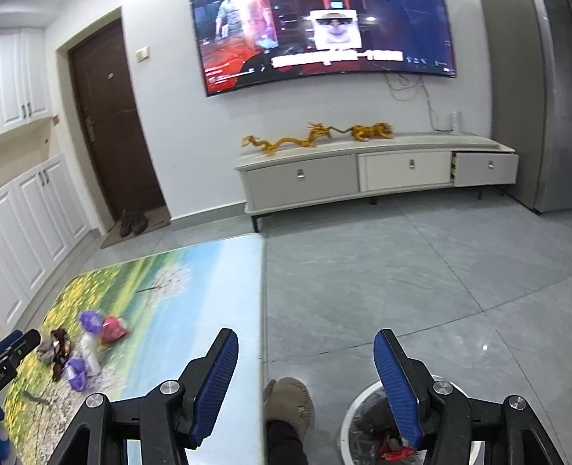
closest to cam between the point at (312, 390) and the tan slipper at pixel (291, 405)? tan slipper at pixel (291, 405)
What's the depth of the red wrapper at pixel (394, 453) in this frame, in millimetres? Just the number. 361
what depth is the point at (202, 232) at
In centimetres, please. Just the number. 173.0
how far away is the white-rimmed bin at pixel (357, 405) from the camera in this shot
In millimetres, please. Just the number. 375
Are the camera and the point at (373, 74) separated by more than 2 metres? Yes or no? No
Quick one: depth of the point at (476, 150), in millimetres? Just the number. 1313
